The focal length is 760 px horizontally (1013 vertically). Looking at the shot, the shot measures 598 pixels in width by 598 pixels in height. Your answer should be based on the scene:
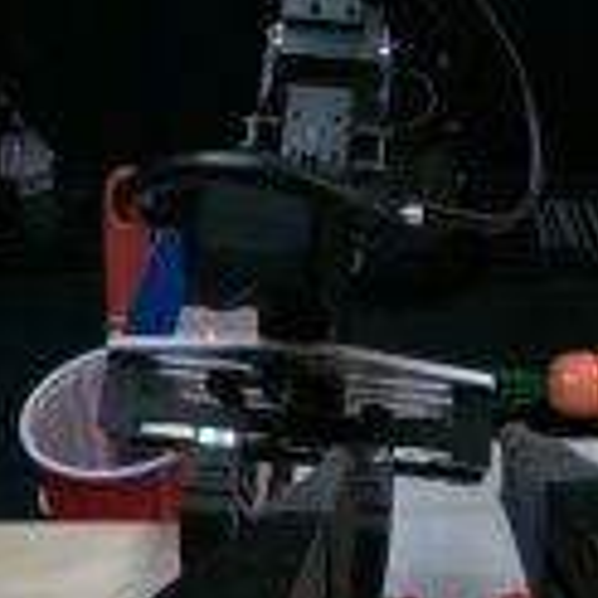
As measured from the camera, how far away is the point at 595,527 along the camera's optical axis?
0.095 m

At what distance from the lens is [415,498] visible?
42.8cm

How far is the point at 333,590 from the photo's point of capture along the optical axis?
0.389 feet

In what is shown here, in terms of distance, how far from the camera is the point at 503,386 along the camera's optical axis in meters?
0.487

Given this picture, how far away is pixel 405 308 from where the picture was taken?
1.914 ft

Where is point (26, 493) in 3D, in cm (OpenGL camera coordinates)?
(-15.8, -8.6, -47.0)

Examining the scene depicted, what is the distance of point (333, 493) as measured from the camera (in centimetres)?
12.0

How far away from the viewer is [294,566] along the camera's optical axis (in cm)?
9.8

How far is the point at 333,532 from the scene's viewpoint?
0.387 feet

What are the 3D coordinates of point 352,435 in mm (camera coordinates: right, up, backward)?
(19, -35, -261)

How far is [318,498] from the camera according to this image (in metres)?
0.118
